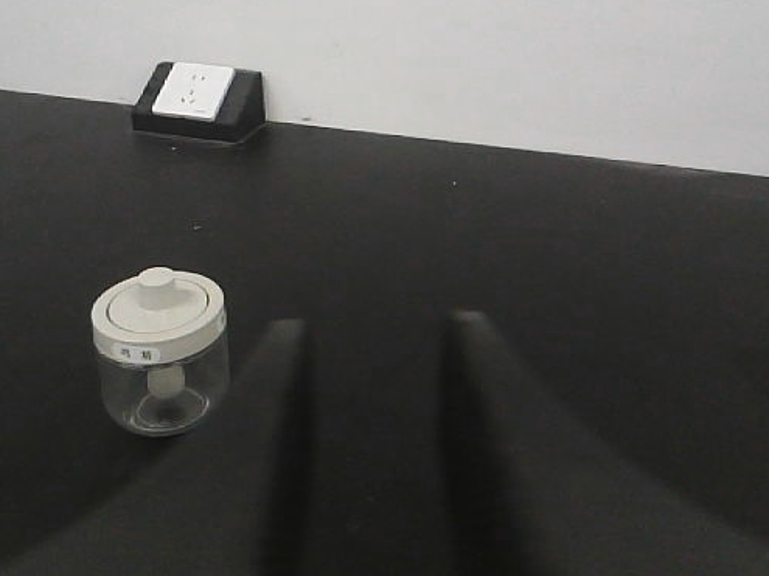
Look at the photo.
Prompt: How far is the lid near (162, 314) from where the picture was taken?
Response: About 47.0 cm.

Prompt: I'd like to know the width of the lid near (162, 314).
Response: About 7.9 cm.

